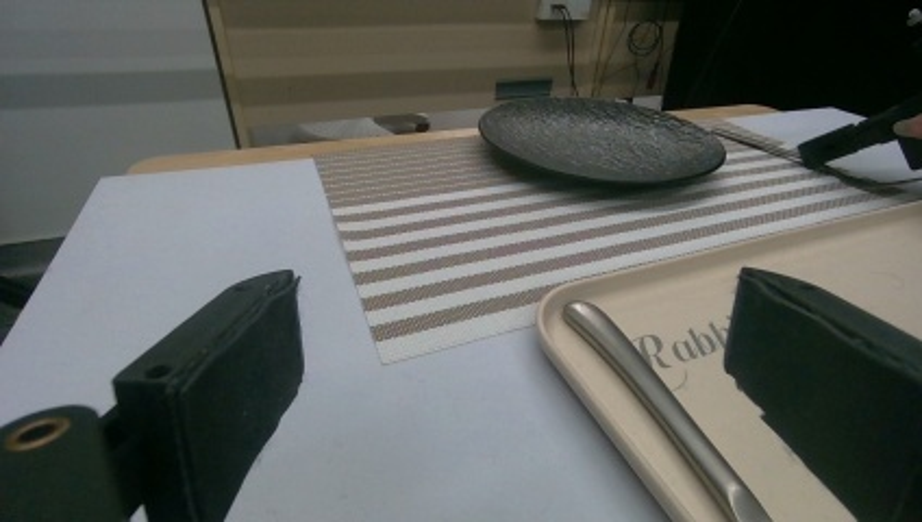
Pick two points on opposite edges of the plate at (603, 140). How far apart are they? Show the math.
True span: about 19.9 cm
Opposite edges: (482, 119), (722, 159)
Span in pixels = sqrt((722 - 482)^2 + (159 - 119)^2) = 243 px
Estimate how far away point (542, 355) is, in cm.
21.3
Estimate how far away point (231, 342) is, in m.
0.07
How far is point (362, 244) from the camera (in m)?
0.28
